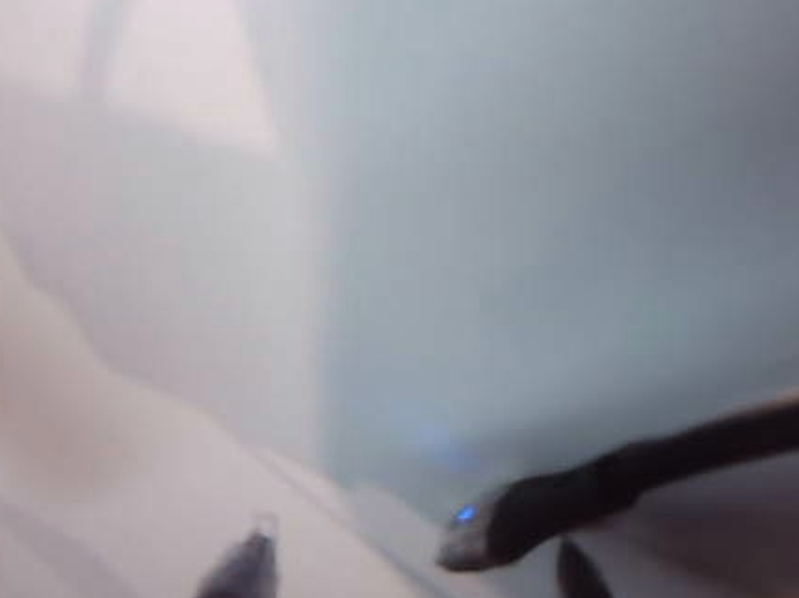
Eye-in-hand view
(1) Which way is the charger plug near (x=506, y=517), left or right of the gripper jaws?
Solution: Right.
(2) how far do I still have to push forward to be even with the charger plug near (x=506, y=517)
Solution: 9 millimeters.
